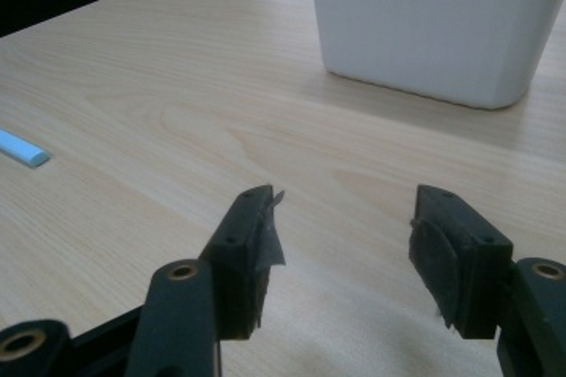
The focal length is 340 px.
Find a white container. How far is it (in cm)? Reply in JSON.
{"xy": [450, 51], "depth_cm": 19.4}
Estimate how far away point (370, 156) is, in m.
0.193
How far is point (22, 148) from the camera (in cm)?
23.3
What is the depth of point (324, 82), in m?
0.259
